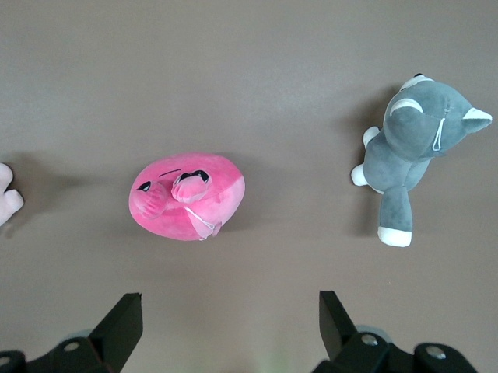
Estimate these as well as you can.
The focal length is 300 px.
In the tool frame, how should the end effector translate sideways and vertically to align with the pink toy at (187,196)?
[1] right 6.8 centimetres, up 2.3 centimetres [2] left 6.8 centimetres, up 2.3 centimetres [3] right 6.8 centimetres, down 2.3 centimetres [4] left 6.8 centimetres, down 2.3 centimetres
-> 2
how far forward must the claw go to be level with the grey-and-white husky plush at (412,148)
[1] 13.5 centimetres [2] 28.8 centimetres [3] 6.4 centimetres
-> 2
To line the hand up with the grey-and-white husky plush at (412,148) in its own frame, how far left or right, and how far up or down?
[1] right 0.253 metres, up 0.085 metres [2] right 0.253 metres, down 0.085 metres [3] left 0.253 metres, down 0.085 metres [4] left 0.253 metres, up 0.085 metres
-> 1
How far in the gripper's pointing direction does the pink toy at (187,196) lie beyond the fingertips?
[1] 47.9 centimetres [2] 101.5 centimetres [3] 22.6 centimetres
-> 3
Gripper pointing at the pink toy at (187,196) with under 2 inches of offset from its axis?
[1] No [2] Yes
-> 1
